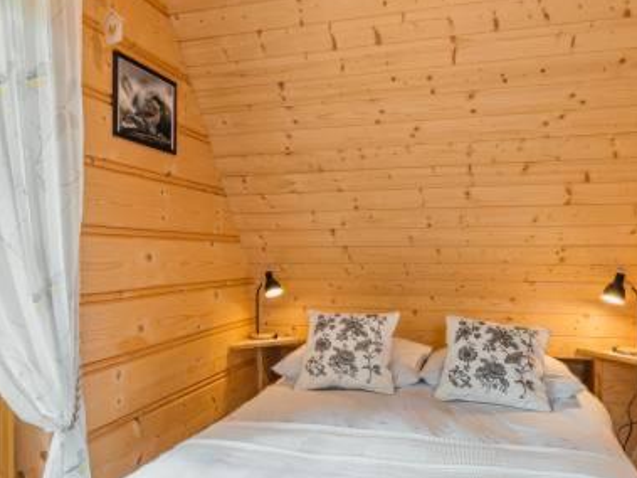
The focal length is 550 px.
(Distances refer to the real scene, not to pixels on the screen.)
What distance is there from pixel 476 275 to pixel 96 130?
7.00 feet

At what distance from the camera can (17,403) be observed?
1570 millimetres

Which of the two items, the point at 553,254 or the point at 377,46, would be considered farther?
the point at 553,254

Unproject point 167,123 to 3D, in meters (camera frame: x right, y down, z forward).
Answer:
(-0.68, -0.52, 2.48)

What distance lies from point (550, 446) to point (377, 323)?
3.58 feet

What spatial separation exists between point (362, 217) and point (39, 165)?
5.94 ft

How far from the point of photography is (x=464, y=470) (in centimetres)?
165

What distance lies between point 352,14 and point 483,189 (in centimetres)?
107

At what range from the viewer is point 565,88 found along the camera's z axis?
2448mm

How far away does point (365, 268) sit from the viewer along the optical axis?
326 centimetres

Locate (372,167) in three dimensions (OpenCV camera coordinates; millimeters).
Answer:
(271, -361, 2866)

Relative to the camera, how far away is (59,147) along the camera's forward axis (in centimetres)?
169

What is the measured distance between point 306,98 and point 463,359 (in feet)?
4.71

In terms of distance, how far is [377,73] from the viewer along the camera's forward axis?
2539 millimetres

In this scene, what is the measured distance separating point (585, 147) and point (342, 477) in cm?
189

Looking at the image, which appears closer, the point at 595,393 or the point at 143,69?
the point at 143,69

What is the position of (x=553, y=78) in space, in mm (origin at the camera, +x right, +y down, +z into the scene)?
(984, -668, 2424)

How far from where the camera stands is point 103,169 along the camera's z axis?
205 centimetres

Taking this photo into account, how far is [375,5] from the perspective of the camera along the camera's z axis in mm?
2329

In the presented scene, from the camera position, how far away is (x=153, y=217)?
7.80 ft

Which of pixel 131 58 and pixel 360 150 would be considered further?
pixel 360 150
